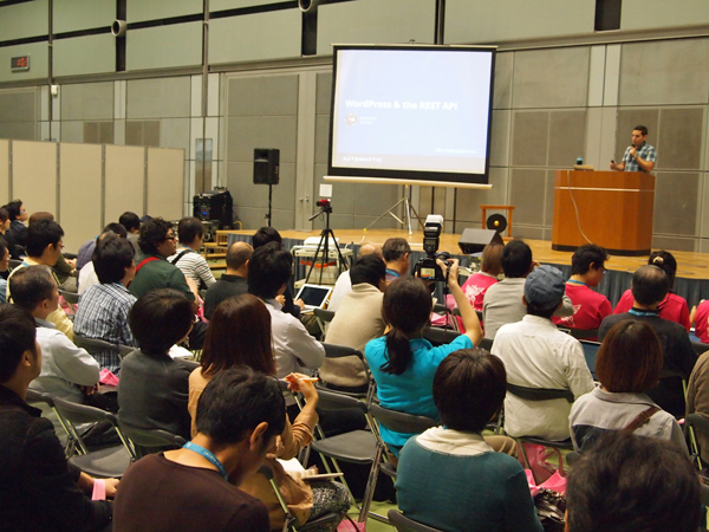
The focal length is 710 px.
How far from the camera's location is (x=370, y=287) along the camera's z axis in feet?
11.8

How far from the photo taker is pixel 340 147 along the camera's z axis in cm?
968

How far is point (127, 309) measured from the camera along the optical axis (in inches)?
138

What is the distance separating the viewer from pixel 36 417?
1802 mm

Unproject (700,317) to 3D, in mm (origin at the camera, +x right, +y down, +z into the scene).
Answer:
(1928, 287, 3953)

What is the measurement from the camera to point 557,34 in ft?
30.9

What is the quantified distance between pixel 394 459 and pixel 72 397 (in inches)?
55.1

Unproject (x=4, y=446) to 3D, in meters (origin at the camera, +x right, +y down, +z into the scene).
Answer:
(-0.85, 0.44, 1.72)

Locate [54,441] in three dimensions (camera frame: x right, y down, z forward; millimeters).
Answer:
(-758, 444, 1794)

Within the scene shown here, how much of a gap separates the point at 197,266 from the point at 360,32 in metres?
7.16

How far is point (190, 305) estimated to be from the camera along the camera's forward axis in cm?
262

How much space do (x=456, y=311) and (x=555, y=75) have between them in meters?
6.17

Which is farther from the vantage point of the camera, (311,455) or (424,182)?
(424,182)

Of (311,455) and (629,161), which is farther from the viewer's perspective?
(629,161)

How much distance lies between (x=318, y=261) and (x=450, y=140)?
2.61m

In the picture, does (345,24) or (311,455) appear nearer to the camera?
(311,455)

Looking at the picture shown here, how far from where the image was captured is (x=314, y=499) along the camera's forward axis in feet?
7.51

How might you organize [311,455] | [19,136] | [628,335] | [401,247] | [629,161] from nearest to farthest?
1. [628,335]
2. [311,455]
3. [401,247]
4. [629,161]
5. [19,136]

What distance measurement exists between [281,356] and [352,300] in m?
0.67

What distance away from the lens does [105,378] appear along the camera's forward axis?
334 centimetres

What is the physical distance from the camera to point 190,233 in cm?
538

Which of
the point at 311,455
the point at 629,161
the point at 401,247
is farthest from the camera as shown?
the point at 629,161

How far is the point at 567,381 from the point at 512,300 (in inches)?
41.9
